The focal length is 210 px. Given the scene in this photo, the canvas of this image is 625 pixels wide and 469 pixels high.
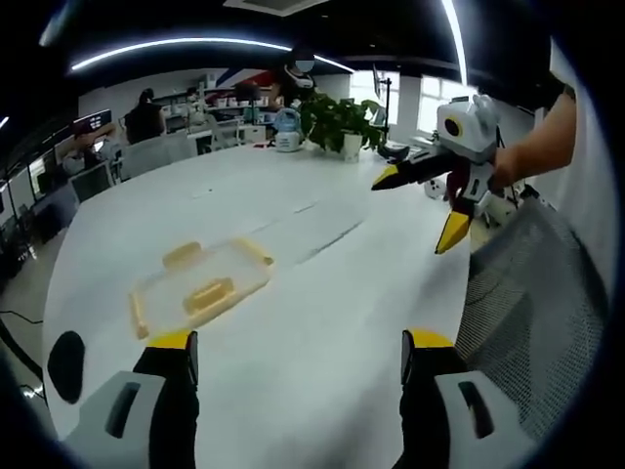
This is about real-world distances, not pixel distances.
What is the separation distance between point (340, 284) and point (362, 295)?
32 mm

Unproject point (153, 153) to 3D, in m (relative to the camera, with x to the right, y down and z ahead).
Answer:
(-1.025, -0.543, 1.003)

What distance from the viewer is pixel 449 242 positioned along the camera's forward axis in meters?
0.173

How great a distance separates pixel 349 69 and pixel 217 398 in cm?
705.1

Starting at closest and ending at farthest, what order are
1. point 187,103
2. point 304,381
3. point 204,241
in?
1. point 304,381
2. point 204,241
3. point 187,103

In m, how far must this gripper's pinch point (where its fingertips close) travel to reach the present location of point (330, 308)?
0.105

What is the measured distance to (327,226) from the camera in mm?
367

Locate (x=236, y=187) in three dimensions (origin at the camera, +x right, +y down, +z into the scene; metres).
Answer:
(-0.192, -0.131, 0.520)

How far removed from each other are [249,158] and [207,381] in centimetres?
81.9

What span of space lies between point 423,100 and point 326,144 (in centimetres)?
561.3

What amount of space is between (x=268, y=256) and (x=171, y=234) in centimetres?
21.1

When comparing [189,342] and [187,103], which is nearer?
[189,342]

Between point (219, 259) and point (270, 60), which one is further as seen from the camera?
point (270, 60)

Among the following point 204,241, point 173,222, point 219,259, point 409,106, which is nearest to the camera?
point 219,259

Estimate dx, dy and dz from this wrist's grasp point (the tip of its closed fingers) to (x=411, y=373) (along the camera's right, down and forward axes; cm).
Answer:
(4.5, 0.6, -6.1)

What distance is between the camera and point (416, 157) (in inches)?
9.93

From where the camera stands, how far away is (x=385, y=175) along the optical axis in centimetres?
27.0

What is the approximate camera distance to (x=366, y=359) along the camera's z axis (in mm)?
167

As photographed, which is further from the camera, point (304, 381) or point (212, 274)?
point (212, 274)

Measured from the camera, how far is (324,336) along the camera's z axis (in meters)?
0.190

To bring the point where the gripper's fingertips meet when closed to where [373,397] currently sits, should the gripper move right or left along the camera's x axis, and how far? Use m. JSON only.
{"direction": "right", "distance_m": 0.059}

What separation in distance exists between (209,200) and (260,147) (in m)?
0.721

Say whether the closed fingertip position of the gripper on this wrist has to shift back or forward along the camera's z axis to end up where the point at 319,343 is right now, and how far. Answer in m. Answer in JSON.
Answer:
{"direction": "forward", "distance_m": 0.059}

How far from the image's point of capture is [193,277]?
24.6 cm

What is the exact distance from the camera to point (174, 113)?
3777 mm

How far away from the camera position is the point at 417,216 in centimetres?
41.9

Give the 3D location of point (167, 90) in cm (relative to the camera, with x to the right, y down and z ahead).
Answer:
(-361.3, -372.5, 333.3)
